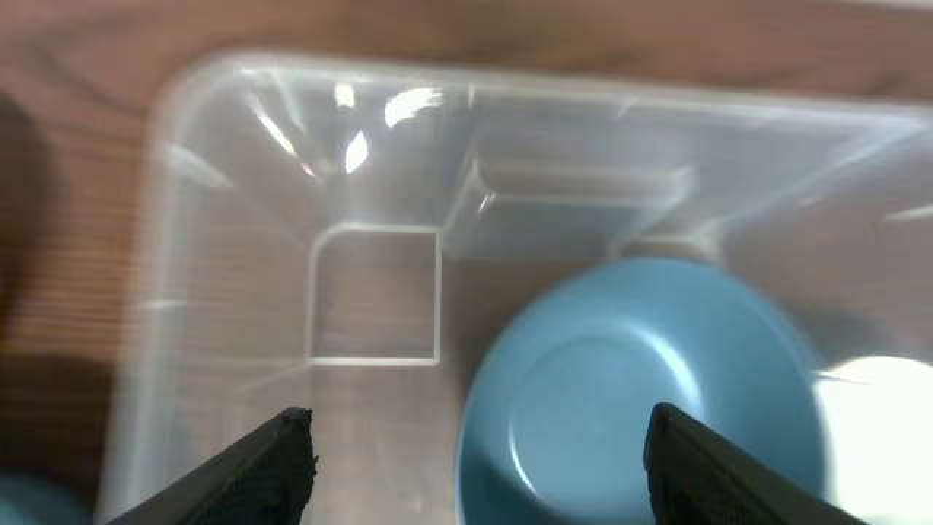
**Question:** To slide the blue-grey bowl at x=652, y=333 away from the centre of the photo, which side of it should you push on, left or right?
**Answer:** left

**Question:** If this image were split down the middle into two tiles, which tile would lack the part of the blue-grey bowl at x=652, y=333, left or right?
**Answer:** left

